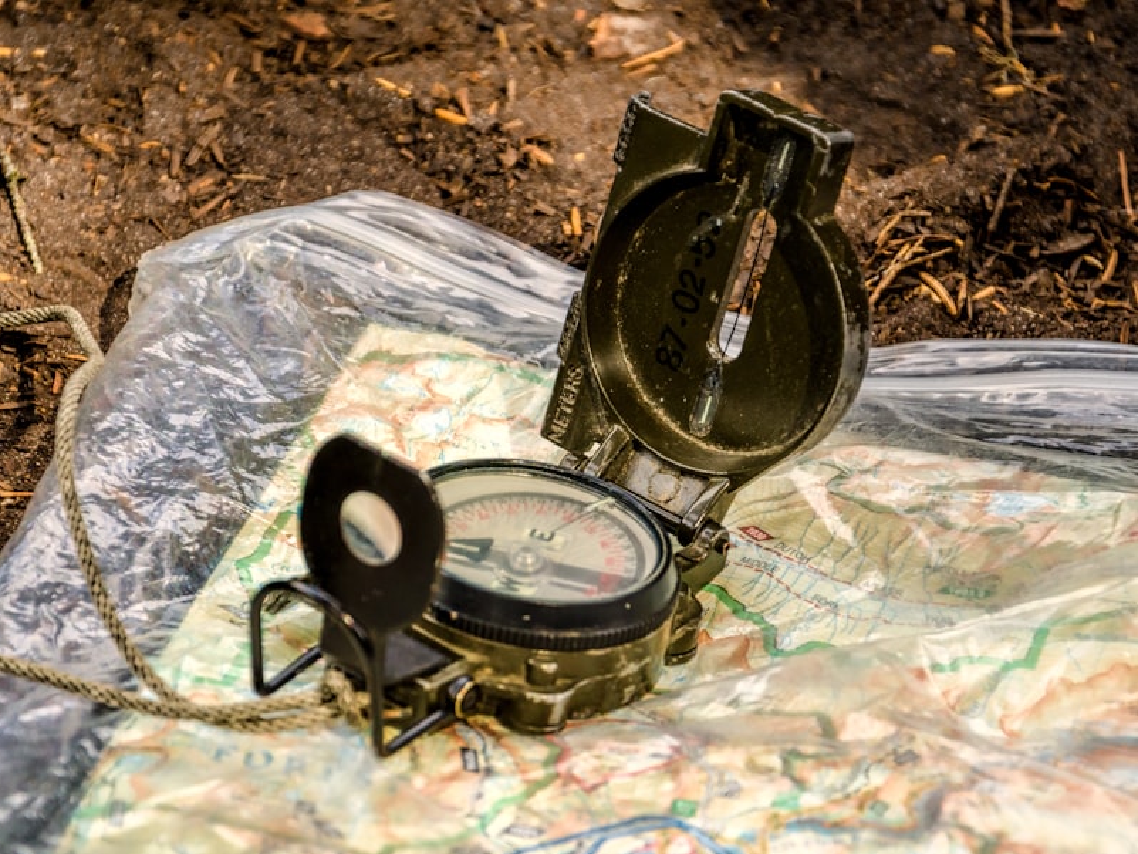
[request] Jaw opening for the compass lid, in millimeters?
[reply] approx. 54 mm
[request] what depth is the compass dial at <549, 554> at
I need it in millimeters.
[reply] approx. 404 mm
[request] Find the distance between the olive drab metal housing at <631, 427> and the compass bezel at <547, 613>. I need it in millimeters.
[reply] approx. 69 mm
